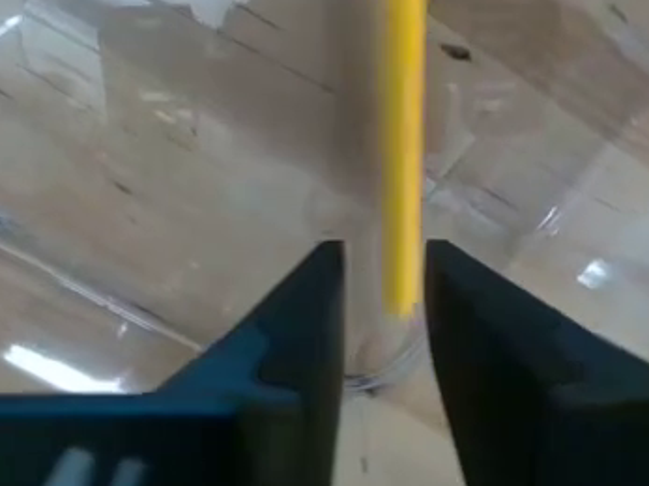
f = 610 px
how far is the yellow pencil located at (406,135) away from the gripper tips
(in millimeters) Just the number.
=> 36
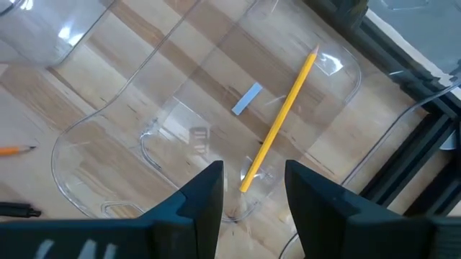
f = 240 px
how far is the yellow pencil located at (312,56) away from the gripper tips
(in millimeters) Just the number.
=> 188
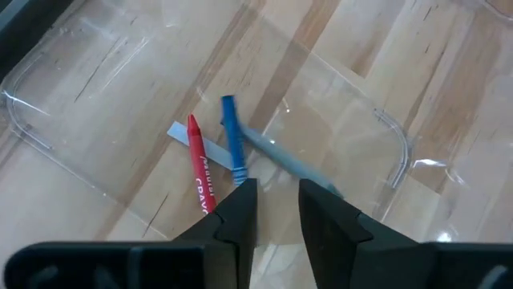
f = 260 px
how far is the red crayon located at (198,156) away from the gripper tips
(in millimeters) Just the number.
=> 61
